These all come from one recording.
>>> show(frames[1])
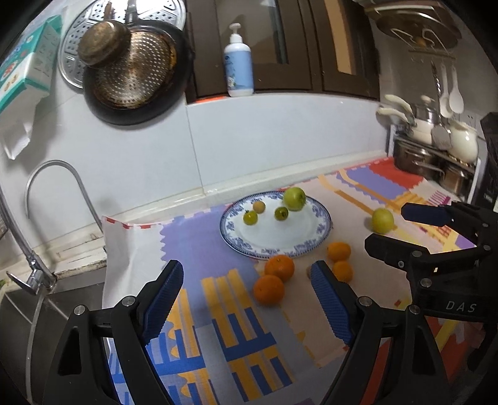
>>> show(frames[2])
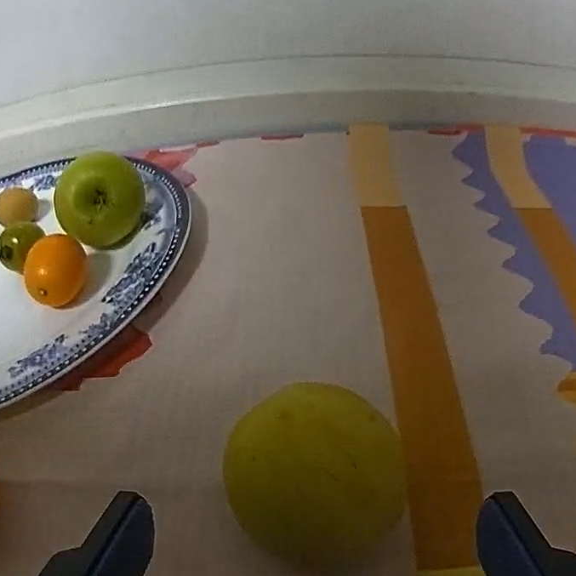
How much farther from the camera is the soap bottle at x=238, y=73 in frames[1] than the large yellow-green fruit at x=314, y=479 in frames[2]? 8.4 inches
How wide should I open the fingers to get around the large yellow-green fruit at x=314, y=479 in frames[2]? 1.9 inches
